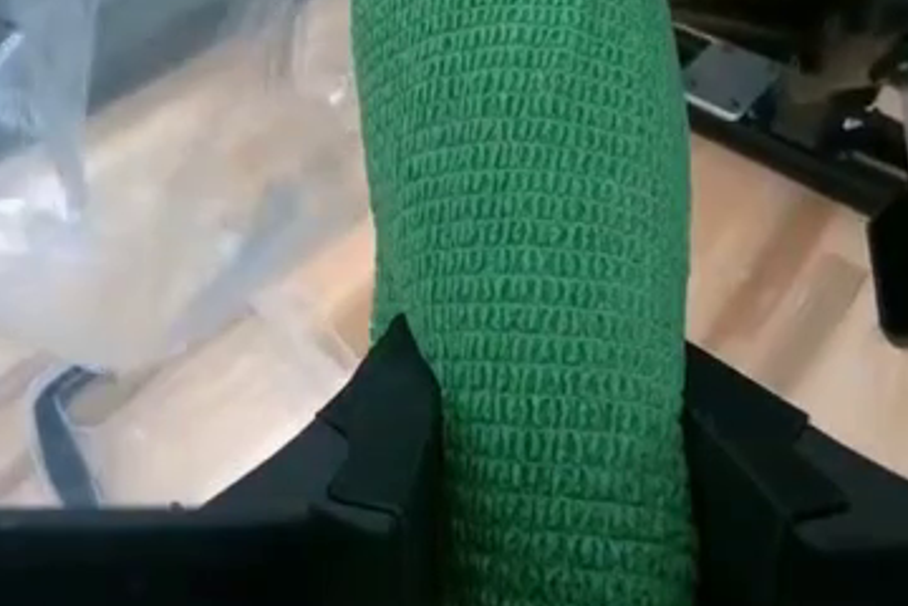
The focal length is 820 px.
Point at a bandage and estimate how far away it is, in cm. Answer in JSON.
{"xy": [518, 160], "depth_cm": 8.4}
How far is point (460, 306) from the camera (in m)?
0.083
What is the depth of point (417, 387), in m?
0.082
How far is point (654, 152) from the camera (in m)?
0.088
